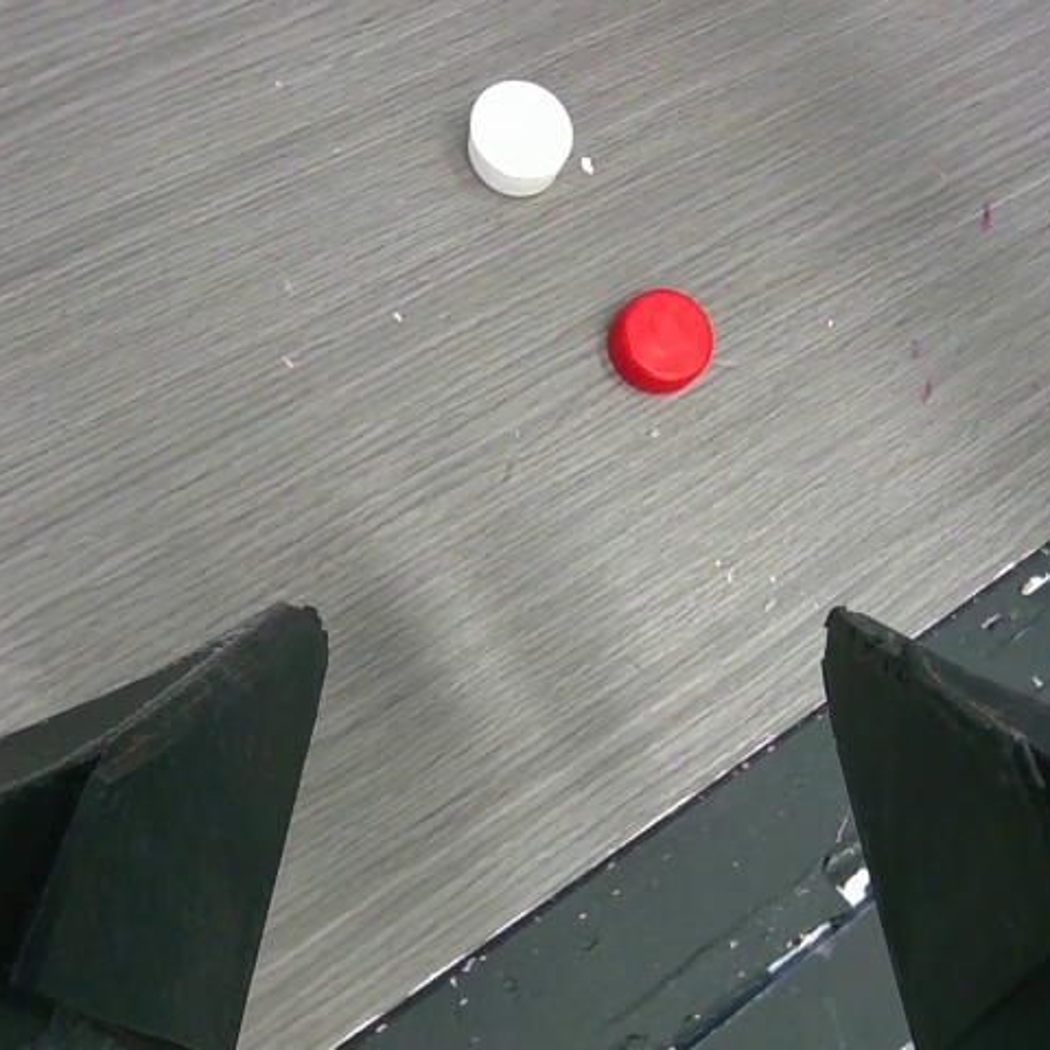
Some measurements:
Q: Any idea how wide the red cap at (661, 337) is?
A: Around 3 cm, I'd say.
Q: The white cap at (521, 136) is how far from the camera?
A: 26 cm or so.
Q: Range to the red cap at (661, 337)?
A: Somewhere near 26 cm.
